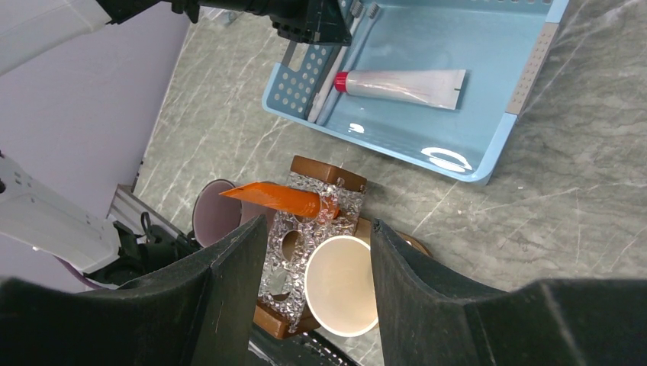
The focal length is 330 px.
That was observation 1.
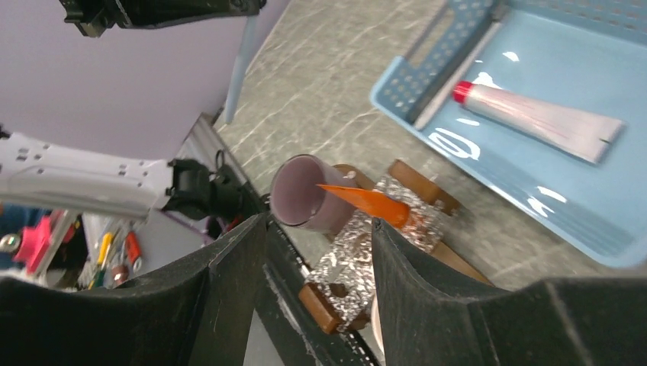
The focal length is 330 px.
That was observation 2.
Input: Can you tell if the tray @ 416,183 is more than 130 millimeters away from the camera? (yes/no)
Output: yes
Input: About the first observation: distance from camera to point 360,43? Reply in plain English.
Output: It's roughly 465 millimeters from the lens.
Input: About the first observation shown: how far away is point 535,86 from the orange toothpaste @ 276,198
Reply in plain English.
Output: Straight line: 288 millimeters.
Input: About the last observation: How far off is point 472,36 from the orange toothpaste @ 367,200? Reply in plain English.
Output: The distance is about 293 millimeters.
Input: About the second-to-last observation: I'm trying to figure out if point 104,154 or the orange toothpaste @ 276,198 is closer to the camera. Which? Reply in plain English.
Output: The orange toothpaste @ 276,198 is closer.
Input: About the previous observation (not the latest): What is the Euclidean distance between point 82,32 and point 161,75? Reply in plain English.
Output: approx 575 millimeters
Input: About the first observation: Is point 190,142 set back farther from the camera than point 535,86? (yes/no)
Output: yes
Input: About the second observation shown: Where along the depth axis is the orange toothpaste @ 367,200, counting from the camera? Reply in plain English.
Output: Approximately 281 millimeters.
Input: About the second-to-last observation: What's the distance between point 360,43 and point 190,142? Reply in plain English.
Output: Close to 386 millimeters.
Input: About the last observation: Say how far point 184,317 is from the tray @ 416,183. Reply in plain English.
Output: That's roughly 285 millimeters.
